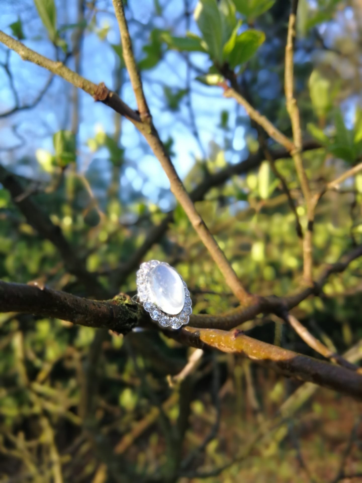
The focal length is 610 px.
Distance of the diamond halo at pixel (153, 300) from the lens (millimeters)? 164 mm
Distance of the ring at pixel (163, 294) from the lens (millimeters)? 167 mm
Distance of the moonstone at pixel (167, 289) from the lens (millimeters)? 170 mm
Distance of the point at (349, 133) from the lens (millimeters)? 224 mm
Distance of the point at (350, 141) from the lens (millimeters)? 223 mm
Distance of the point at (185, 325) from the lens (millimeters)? 166 mm
